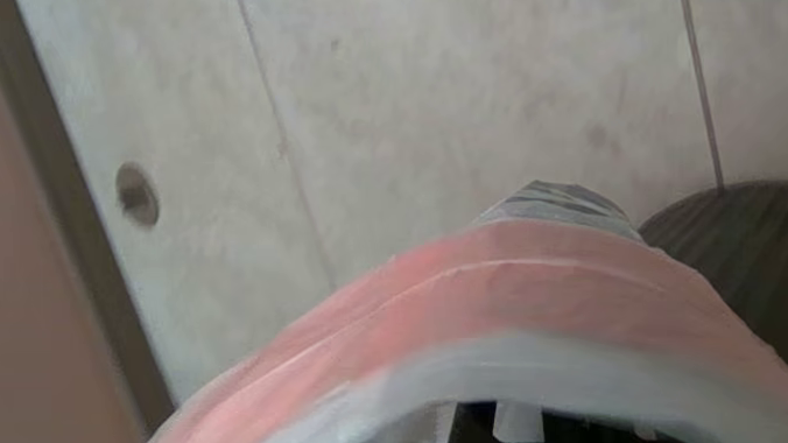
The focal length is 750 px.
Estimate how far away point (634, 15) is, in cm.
34.8
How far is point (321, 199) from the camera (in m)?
0.519
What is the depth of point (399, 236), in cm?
48.8
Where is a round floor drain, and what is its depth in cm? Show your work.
Location: (133, 187)
Edge pixels: (121, 166), (151, 225)
Apparent size = sqrt((151 - 121)^2 + (225 - 166)^2) = 66 px
True size ≈ 5.9 cm
Depth = focal length * true size / apparent size = 750 * 5.9 / 66 = 67.0 cm
